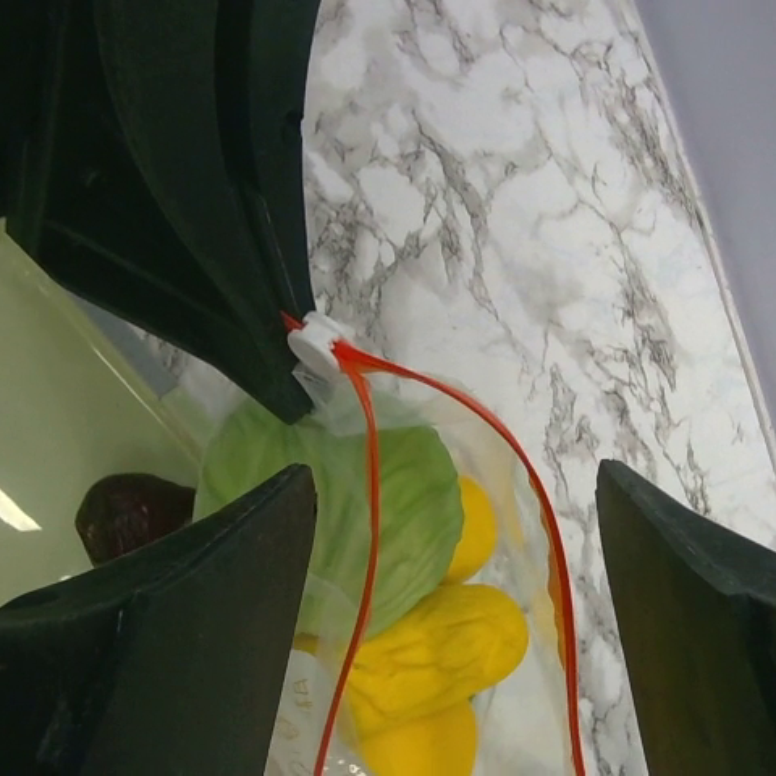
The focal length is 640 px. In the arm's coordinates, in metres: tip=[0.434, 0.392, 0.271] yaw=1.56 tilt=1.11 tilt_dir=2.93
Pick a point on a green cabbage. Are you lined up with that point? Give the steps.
Green cabbage: pixel (254, 445)
Going straight down, the gripper lands at: (393, 488)
Offset right in the picture ≈ -0.043 m
Offset up in the picture ≈ 0.014 m
Picture right, in the arm's axes = (cos(yaw), sin(yaw)) = (cos(1.56), sin(1.56)) = (0.011, 1.000)
Picture up, in the arm's axes = (-sin(yaw), cos(yaw)) = (-1.000, 0.011)
Move = offset right × picture right + offset up × picture up = -0.043 × (0.011, 1.000) + 0.014 × (-1.000, 0.011) = (-0.014, -0.043) m
New position = tip + move = (0.434, 0.392) + (-0.014, -0.043) = (0.420, 0.349) m
Length of the move = √((-0.014)² + (-0.043)²) = 0.045 m
Lined up (within 0.02 m)? 0.045 ≥ 0.02, so no
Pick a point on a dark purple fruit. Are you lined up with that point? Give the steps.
Dark purple fruit: pixel (128, 510)
Going straight down, the gripper lands at: (393, 488)
Offset right in the picture ≈ -0.095 m
Offset up in the picture ≈ -0.004 m
Picture right, in the arm's axes = (cos(yaw), sin(yaw)) = (cos(1.56), sin(1.56)) = (0.011, 1.000)
Picture up, in the arm's axes = (-sin(yaw), cos(yaw)) = (-1.000, 0.011)
Move = offset right × picture right + offset up × picture up = -0.095 × (0.011, 1.000) + (-0.004) × (-1.000, 0.011) = (0.003, -0.095) m
New position = tip + move = (0.434, 0.392) + (0.003, -0.095) = (0.437, 0.297) m
Length of the move = √(0.003² + (-0.095)²) = 0.095 m
Lined up (within 0.02 m)? 0.095 ≥ 0.02, so no
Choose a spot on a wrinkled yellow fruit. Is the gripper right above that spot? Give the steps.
Wrinkled yellow fruit: pixel (434, 744)
Going straight down, the gripper lands at: (393, 488)
Offset right in the picture ≈ 0.039 m
Offset up in the picture ≈ -0.106 m
Picture right, in the arm's axes = (cos(yaw), sin(yaw)) = (cos(1.56), sin(1.56)) = (0.011, 1.000)
Picture up, in the arm's axes = (-sin(yaw), cos(yaw)) = (-1.000, 0.011)
Move = offset right × picture right + offset up × picture up = 0.039 × (0.011, 1.000) + (-0.106) × (-1.000, 0.011) = (0.106, 0.038) m
New position = tip + move = (0.434, 0.392) + (0.106, 0.038) = (0.540, 0.430) m
Length of the move = √(0.106² + 0.038²) = 0.113 m
Lined up (within 0.02 m)? 0.113 ≥ 0.02, so no
